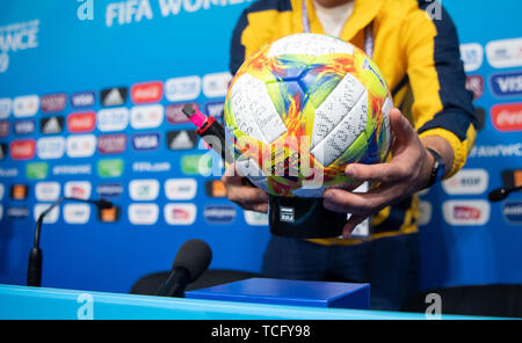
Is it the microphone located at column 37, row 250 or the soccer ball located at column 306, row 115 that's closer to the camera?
soccer ball
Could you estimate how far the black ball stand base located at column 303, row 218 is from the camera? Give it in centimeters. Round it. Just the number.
98
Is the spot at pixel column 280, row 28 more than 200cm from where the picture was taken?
No.
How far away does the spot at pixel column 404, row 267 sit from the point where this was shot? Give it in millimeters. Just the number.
1422
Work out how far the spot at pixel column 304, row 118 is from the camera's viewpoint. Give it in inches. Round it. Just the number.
37
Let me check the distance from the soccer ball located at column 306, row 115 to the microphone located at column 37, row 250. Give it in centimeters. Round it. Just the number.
63
